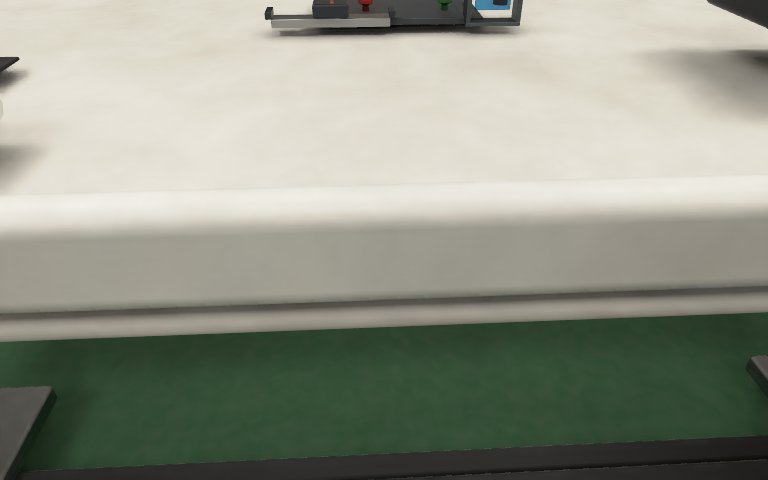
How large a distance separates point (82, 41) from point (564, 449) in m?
1.492

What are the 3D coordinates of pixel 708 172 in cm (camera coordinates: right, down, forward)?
(48.1, -10.0, 84.8)

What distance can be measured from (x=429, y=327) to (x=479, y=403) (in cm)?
30.1

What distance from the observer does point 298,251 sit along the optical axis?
21.42 inches

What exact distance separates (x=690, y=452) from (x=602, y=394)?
0.266 m

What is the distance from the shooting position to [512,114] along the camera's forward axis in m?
1.031

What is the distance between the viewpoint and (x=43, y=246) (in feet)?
1.722

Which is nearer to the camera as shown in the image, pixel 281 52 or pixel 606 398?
pixel 281 52

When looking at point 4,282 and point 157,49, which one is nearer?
point 4,282

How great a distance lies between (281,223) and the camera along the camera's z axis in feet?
1.734

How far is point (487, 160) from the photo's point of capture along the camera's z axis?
88.0cm

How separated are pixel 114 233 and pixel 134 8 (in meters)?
1.451

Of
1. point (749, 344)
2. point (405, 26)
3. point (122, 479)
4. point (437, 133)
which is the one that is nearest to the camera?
point (437, 133)

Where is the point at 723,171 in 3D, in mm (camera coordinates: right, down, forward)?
(504, -102, 851)

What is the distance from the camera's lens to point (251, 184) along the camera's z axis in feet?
2.682

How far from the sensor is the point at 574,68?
1.245 meters

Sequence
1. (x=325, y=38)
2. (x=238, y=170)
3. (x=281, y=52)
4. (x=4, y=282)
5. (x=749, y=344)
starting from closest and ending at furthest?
1. (x=4, y=282)
2. (x=238, y=170)
3. (x=281, y=52)
4. (x=325, y=38)
5. (x=749, y=344)

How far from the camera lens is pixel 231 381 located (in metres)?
1.522

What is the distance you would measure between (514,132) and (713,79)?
0.534 metres

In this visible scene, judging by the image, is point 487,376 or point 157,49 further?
point 487,376

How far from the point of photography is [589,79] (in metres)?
1.186

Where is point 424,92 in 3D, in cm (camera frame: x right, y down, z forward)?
(7.9, -28.9, 112.3)

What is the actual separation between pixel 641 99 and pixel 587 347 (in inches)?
30.99
